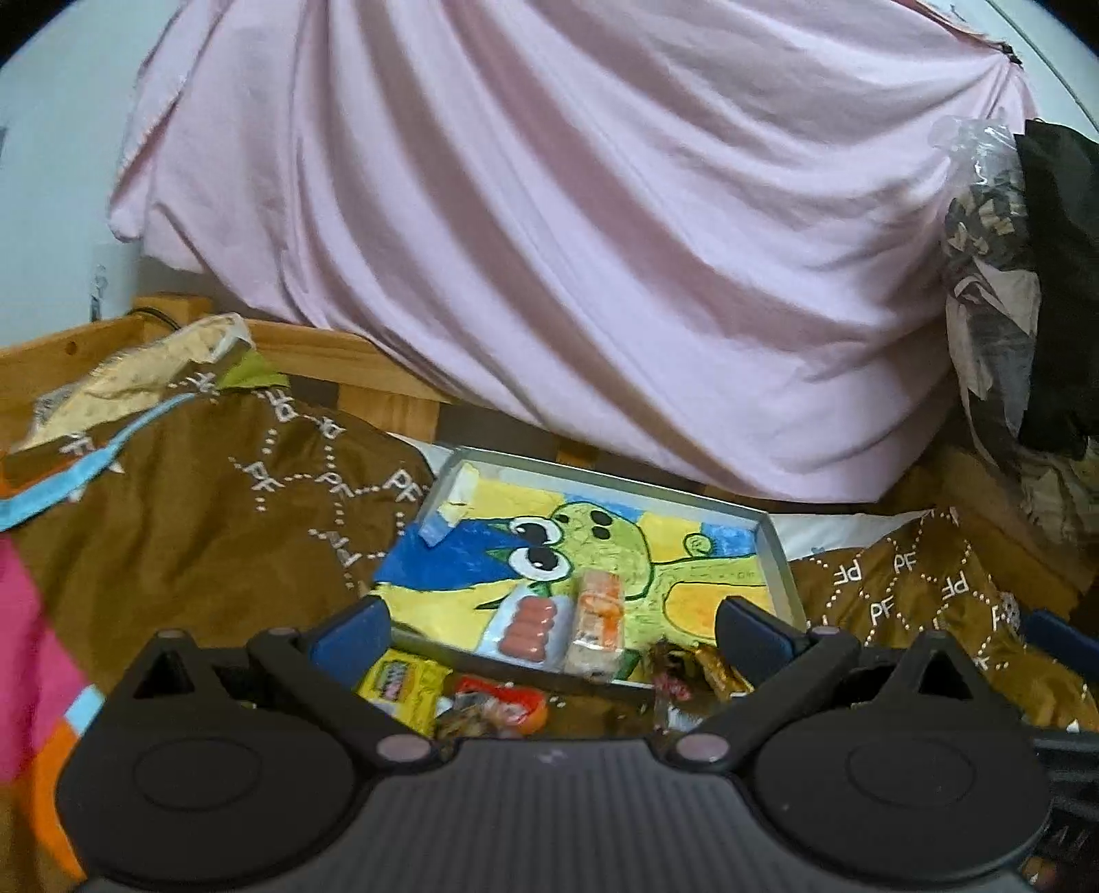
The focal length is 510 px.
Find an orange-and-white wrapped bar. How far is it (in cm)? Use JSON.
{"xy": [597, 622], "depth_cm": 34.1}
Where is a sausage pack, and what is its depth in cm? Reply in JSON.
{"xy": [529, 622], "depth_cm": 38.6}
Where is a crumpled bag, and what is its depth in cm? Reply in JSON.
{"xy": [138, 378], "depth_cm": 32.9}
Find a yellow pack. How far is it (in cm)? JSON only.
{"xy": [402, 687], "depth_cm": 29.8}
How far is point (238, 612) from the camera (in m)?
0.263
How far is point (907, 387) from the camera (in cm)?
58.3
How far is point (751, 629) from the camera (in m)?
0.110
